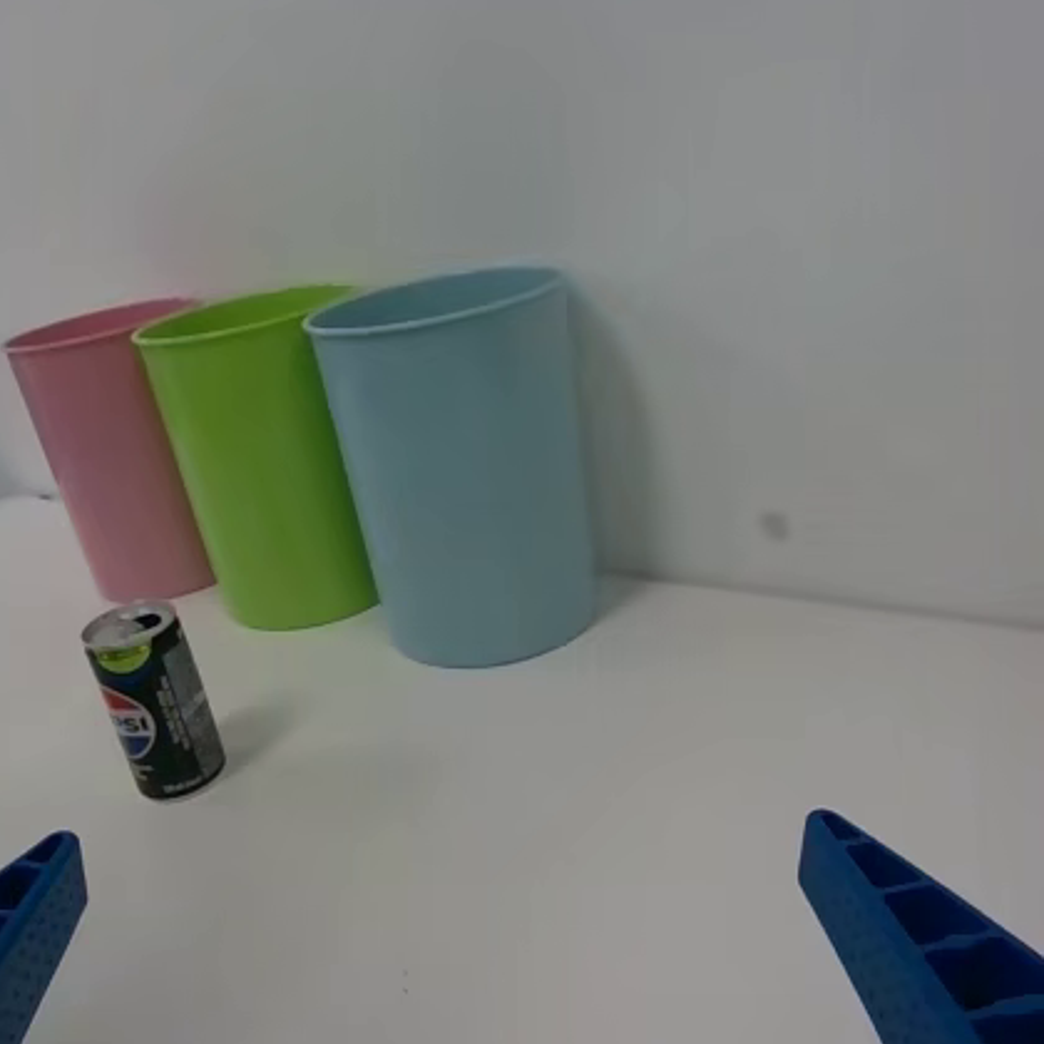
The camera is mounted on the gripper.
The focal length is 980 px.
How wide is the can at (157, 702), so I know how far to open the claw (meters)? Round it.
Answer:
It's about 0.05 meters across.
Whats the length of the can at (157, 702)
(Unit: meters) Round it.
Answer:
Looks like 0.11 meters.
